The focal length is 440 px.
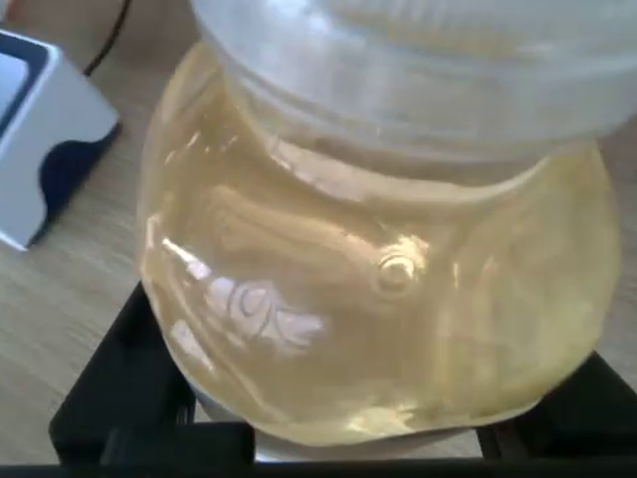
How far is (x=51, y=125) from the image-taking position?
0.231 metres

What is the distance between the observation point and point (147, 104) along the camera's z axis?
0.273 metres

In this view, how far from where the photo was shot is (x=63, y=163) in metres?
0.241

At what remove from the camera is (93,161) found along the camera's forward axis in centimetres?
25.6

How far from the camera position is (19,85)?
0.224 metres

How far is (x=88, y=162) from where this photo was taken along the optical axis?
0.253 metres

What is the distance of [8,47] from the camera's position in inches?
9.30

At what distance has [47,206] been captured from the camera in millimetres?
236
